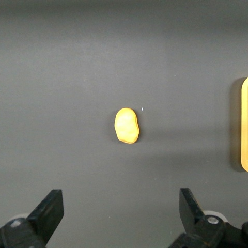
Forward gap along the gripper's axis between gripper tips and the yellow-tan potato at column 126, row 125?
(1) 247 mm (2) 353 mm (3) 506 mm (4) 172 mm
(2) 353 mm
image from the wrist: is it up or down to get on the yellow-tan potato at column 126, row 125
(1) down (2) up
(2) up
